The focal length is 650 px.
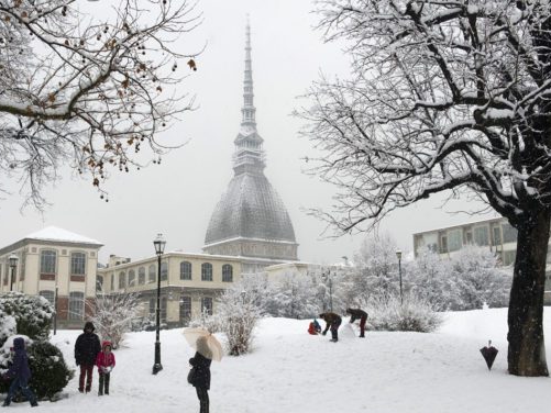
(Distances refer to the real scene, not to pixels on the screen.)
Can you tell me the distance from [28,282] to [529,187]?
6055 centimetres

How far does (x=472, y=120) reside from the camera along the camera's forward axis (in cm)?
1351

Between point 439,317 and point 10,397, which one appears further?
point 439,317

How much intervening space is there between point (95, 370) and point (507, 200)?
13.5m

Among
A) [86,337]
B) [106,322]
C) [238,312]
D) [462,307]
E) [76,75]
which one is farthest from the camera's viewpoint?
[462,307]

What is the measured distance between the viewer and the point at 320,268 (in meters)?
77.8

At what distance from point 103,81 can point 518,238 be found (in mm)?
10343

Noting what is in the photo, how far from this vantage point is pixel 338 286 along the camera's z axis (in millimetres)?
68057

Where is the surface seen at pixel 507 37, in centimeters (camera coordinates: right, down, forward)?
(456, -332, 1287)

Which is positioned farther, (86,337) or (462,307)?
(462,307)

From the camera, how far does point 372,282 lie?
200 feet

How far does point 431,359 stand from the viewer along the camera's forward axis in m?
17.0

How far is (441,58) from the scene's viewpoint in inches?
489

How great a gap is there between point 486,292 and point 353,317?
42818 millimetres

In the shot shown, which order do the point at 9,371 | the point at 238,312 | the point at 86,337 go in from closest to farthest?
the point at 9,371, the point at 86,337, the point at 238,312

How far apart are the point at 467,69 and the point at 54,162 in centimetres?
896

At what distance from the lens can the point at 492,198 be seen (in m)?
14.9

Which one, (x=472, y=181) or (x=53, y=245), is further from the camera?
(x=53, y=245)

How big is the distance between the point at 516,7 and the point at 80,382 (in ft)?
41.7

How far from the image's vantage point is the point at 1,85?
1223 centimetres

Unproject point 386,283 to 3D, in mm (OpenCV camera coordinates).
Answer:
(10460, 7303, 61559)

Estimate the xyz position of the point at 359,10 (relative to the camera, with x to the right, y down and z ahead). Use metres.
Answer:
(1.71, -4.02, 13.40)

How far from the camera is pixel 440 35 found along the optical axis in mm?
13929
